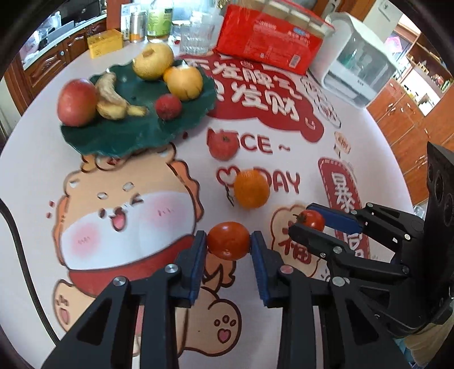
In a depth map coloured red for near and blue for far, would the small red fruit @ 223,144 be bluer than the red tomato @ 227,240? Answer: yes
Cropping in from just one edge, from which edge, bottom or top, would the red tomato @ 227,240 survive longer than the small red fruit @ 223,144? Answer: top
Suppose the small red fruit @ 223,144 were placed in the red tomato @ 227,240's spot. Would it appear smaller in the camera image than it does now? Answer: no
